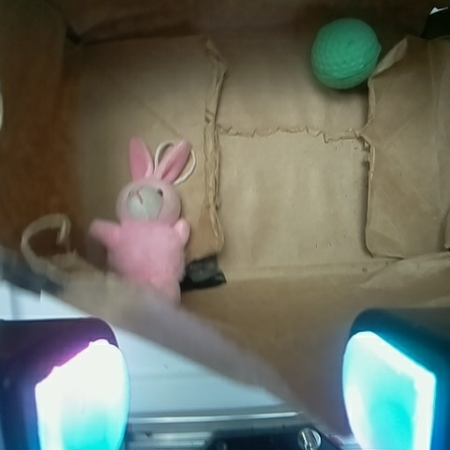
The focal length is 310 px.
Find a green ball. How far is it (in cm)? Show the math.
Position in the image: (346, 49)
Edges: (345, 19), (345, 88)
Size in pixels = 88 - 19 = 69 px
Physical size ≈ 3.9 cm
Distance from the camera = focal length × physical size / size in pixels = 310 × 3.9 / 69 = 17.5 cm
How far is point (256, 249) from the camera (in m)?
0.208
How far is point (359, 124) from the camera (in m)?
0.208
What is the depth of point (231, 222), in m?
0.208
